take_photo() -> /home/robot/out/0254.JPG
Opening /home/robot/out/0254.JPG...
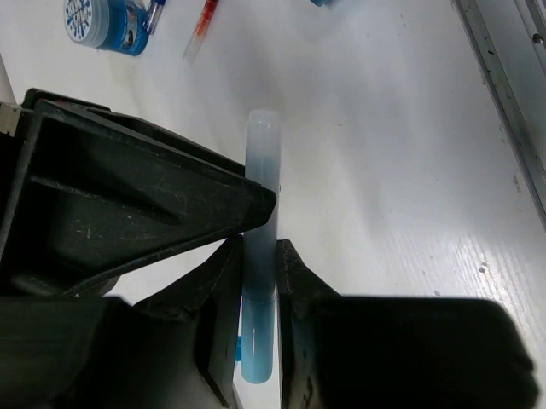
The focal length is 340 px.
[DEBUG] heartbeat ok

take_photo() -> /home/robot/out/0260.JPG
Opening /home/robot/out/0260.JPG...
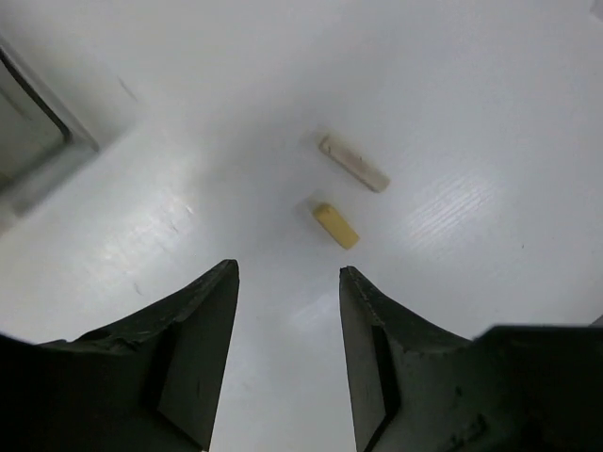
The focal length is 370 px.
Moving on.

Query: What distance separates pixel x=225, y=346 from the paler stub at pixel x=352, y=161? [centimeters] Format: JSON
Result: {"estimate_cm": 16.3}
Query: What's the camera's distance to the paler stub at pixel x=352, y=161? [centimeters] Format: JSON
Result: {"estimate_cm": 25.3}
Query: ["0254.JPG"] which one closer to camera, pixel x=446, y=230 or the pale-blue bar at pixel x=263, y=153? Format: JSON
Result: {"estimate": "pale-blue bar at pixel x=263, y=153"}
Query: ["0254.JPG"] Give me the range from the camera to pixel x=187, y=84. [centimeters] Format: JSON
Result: {"estimate_cm": 38.7}
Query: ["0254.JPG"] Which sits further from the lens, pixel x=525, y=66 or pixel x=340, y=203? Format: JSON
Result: {"estimate": "pixel x=340, y=203"}
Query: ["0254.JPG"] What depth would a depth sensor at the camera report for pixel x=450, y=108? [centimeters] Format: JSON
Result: {"estimate_cm": 24.6}
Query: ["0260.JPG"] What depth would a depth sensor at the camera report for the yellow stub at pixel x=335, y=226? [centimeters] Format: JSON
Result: {"estimate_cm": 25.6}
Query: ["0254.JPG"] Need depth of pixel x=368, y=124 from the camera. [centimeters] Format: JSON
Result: {"estimate_cm": 28.0}
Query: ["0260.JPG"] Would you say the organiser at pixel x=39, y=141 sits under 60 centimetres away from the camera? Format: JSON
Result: {"estimate": true}
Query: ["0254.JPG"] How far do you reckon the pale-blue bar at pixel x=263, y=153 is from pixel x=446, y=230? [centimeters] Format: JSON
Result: {"estimate_cm": 19.5}
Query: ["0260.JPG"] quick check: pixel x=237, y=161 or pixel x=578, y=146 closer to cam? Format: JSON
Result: {"estimate": "pixel x=237, y=161"}
